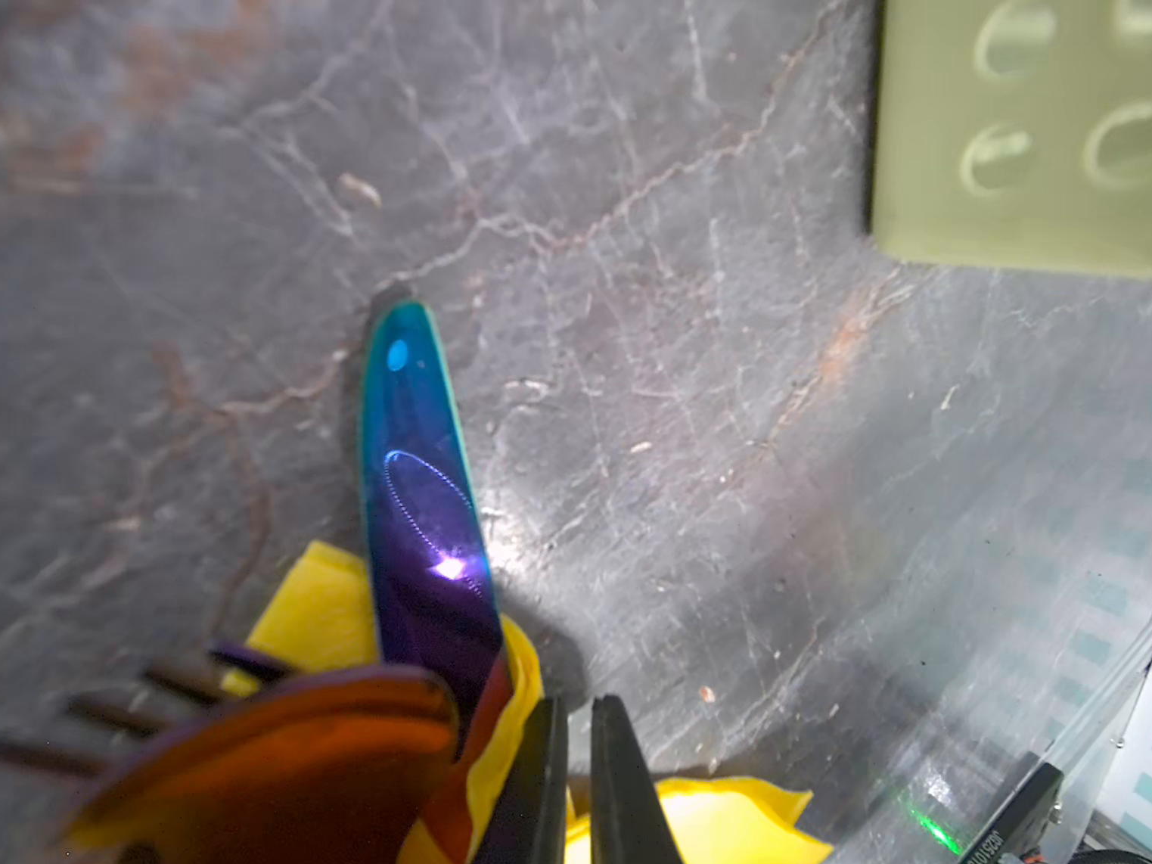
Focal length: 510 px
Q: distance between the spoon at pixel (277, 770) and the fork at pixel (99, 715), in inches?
~0.8 in

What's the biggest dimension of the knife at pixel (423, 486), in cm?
~5.2 cm

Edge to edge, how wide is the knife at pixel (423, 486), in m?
~0.015 m

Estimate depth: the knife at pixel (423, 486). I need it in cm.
~7.0 cm

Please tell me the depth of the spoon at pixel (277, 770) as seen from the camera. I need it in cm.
~6.9 cm

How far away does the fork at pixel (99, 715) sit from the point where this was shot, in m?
~0.060 m

